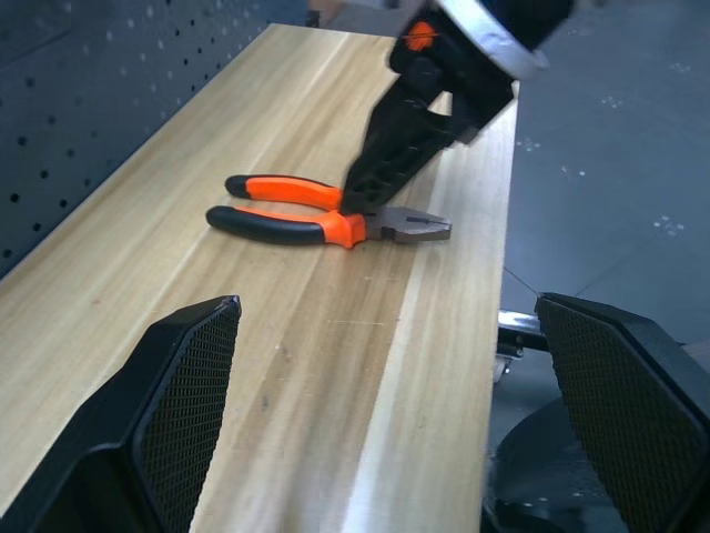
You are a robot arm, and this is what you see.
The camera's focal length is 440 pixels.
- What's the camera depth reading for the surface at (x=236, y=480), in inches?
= 7.3
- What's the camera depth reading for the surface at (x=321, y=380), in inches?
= 8.4
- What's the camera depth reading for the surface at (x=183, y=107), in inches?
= 15.0
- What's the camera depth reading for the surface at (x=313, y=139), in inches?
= 13.6
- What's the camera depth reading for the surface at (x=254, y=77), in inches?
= 16.3
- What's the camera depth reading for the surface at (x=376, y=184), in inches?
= 9.1
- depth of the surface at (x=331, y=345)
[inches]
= 8.9
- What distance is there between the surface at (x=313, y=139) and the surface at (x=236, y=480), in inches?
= 9.9
